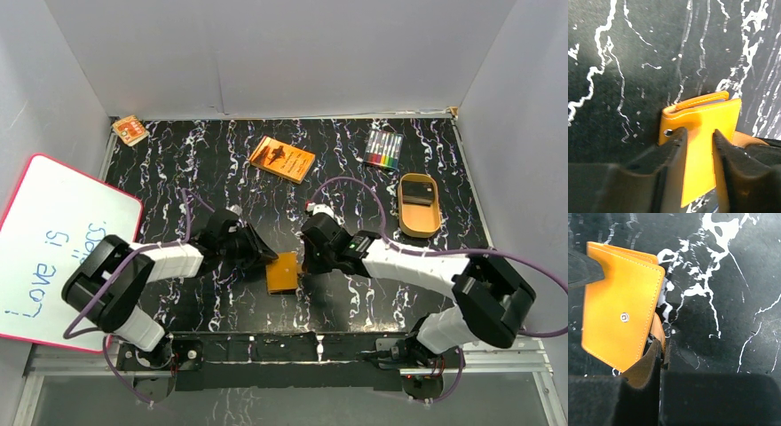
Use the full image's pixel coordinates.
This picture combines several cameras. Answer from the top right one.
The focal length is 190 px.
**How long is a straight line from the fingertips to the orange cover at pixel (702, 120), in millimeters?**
about 9 millimeters

